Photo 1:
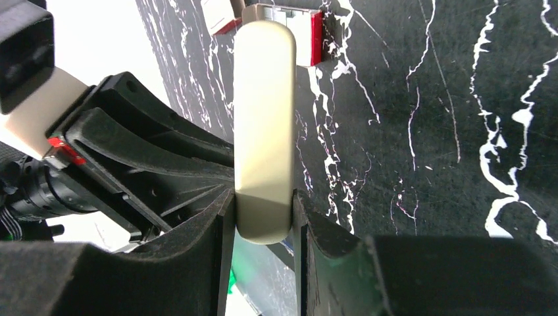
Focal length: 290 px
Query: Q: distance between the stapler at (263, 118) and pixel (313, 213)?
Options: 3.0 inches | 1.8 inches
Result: 1.8 inches
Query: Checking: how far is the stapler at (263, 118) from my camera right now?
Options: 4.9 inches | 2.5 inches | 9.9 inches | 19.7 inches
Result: 4.9 inches
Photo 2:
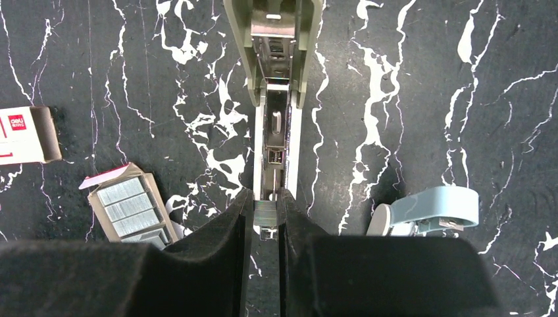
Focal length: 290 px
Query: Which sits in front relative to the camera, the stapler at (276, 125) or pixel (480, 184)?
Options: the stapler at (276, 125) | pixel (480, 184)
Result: the stapler at (276, 125)
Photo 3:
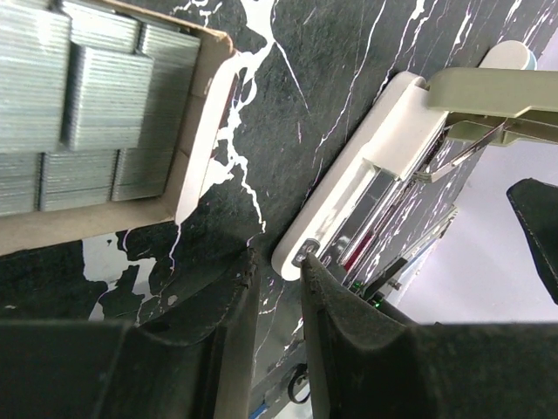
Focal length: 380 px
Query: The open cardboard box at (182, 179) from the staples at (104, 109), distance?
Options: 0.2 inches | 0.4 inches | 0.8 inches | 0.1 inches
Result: 0.8 inches
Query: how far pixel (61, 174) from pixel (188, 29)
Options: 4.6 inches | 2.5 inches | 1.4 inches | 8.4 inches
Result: 1.4 inches
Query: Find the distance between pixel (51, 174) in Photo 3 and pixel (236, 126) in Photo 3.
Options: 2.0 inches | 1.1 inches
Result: 2.0 inches
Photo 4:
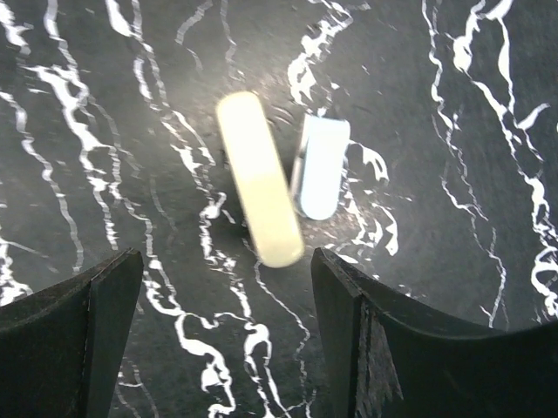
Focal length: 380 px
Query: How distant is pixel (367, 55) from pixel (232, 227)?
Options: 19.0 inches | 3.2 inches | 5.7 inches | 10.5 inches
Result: 5.7 inches
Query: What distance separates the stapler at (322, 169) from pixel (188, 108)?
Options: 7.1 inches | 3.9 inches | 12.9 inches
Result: 3.9 inches
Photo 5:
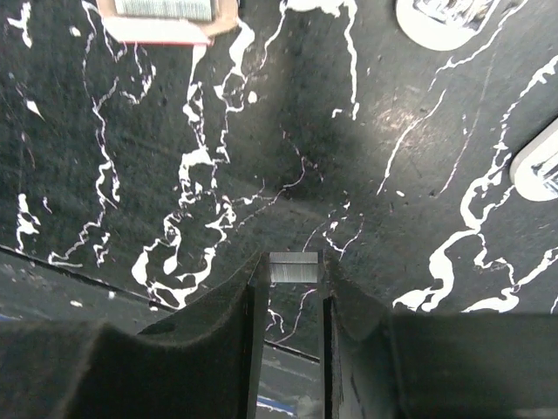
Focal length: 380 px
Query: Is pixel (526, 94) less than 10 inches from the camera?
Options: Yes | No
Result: Yes
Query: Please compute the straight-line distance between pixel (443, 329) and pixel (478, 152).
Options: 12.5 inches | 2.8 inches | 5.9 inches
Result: 5.9 inches
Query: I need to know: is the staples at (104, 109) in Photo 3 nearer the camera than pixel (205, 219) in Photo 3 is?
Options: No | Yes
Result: Yes
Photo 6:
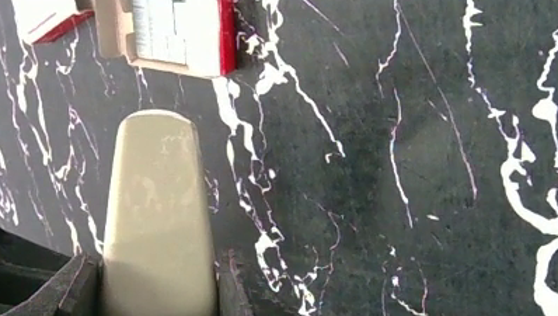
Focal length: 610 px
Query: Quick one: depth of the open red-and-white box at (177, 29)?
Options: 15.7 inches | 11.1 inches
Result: 11.1 inches
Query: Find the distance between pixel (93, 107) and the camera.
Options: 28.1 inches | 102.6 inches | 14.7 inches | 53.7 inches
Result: 14.7 inches
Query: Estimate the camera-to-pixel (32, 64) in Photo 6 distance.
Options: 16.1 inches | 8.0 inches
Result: 16.1 inches
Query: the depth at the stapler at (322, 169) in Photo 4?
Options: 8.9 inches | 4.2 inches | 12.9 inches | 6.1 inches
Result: 8.9 inches
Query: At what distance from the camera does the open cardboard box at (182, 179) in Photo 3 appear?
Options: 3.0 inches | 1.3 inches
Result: 3.0 inches
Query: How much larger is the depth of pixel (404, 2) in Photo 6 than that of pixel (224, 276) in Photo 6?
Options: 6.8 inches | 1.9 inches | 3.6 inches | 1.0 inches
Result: 3.6 inches
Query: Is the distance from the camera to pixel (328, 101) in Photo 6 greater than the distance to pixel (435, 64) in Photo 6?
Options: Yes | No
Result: Yes
